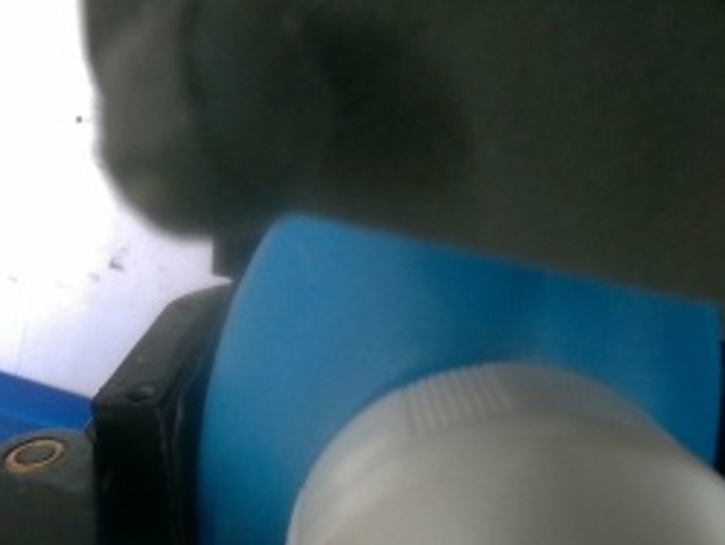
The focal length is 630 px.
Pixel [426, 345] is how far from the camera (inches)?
3.1
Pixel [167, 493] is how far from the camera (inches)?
3.3
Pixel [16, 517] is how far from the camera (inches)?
2.7
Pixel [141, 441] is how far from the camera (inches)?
3.3
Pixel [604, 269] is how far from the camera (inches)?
2.8
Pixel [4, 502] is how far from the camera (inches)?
2.8
